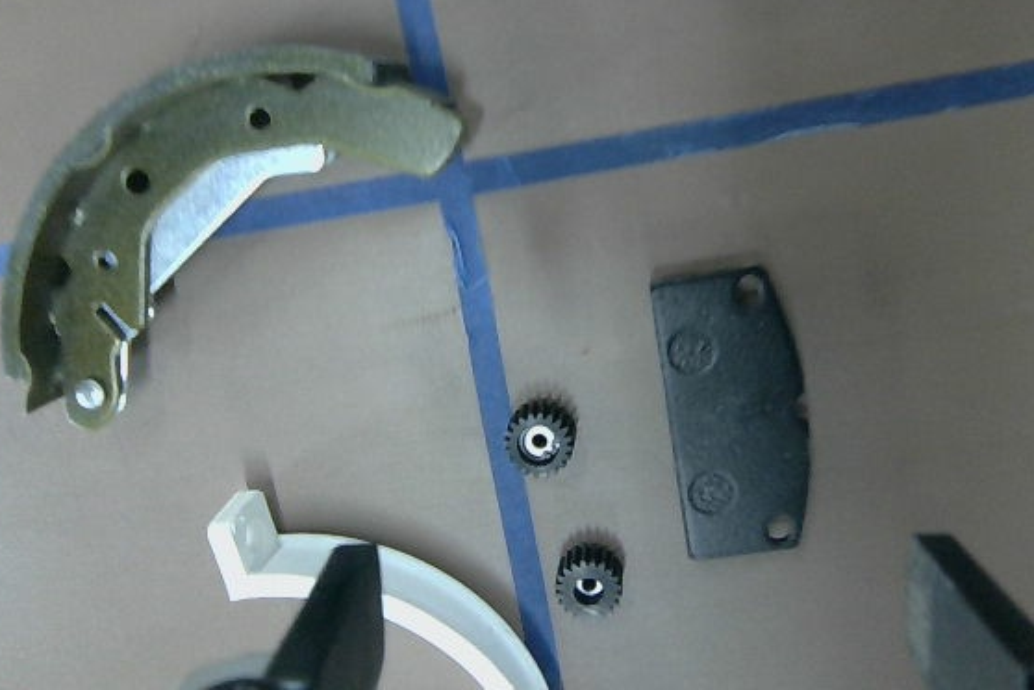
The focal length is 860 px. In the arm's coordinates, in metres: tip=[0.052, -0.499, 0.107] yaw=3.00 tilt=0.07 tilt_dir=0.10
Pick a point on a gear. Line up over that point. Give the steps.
Gear: at (588, 570)
Spot straight below the gripper: (637, 387)
Error right in the picture ~ -0.016 m
Error up in the picture ~ -0.058 m
Picture right, in the arm's axes = (cos(yaw), sin(yaw)) = (cos(3.00), sin(3.00)) = (-0.990, 0.141)
Picture up, in the arm's axes = (-sin(yaw), cos(yaw)) = (-0.141, -0.990)
Move = error right * picture right + error up * picture up = -0.016 * (-0.990, 0.141) + (-0.058) * (-0.141, -0.990) = (0.024, 0.055) m
Goal = tip + move = (0.052, -0.499) + (0.024, 0.055) = (0.076, -0.444) m
Distance to move = sqrt(0.024**2 + 0.055**2) = 0.060 m
Lined up before the move (within 0.02 m)? 0.060 >= 0.02, so no
